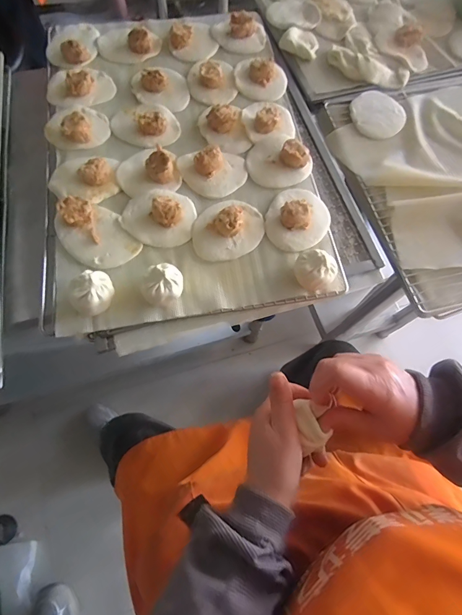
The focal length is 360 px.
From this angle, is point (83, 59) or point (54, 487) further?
point (54, 487)

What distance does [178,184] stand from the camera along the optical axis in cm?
53.2

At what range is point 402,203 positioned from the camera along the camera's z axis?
0.528 metres

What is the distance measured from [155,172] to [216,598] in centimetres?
48.2

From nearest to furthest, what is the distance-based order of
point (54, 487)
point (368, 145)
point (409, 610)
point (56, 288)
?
point (409, 610)
point (56, 288)
point (368, 145)
point (54, 487)

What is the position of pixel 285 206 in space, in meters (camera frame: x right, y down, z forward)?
(0.075, -0.137, 0.493)

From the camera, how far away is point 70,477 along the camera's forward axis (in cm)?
117.9

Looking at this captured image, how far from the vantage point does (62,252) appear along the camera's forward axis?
1.583ft

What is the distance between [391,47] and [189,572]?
859mm

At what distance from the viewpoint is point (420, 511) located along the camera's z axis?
0.946 feet

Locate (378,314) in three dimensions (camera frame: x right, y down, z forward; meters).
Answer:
(0.479, 0.023, 1.171)

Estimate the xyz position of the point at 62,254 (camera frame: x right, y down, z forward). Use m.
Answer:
(-0.224, -0.071, 0.482)

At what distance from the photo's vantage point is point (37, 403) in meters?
1.144

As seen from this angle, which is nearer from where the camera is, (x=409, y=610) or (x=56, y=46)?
(x=409, y=610)

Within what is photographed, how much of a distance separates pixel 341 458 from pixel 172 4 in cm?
196.1

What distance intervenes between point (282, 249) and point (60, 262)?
0.300m

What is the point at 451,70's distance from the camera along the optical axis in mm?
666

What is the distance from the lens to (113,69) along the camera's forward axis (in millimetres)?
619

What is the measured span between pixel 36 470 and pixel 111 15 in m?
1.981

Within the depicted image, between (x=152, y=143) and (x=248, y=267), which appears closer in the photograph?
(x=248, y=267)

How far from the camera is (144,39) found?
0.612 m

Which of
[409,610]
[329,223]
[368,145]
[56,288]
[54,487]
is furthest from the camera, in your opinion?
[54,487]

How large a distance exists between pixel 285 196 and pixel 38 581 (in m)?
1.229
